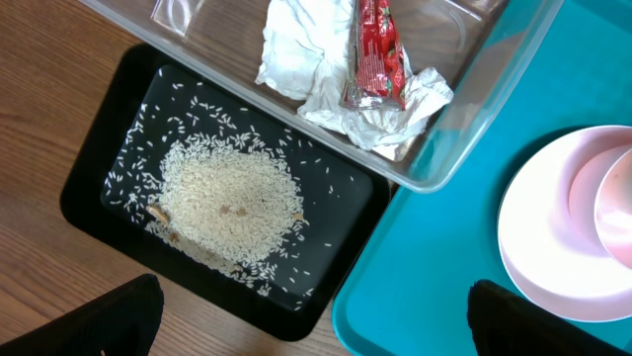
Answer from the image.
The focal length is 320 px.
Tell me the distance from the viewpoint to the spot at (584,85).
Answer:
Around 30.1cm.
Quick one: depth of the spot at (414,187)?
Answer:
Around 22.9cm.
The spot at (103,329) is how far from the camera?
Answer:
Around 7.0cm.
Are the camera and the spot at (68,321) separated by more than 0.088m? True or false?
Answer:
False.
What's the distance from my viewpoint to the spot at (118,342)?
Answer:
Around 7.7cm.
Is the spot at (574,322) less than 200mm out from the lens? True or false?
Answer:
False.
